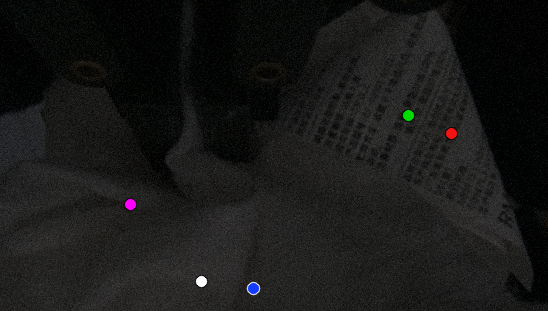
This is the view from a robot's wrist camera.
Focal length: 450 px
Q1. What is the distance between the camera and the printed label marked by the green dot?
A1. about 116 mm

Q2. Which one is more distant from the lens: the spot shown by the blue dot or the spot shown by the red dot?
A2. the spot shown by the red dot

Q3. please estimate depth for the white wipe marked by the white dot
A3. about 88 mm

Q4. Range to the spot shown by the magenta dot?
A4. about 94 mm

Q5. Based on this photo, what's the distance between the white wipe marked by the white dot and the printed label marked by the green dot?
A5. about 66 mm

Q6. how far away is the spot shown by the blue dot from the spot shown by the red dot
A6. about 65 mm

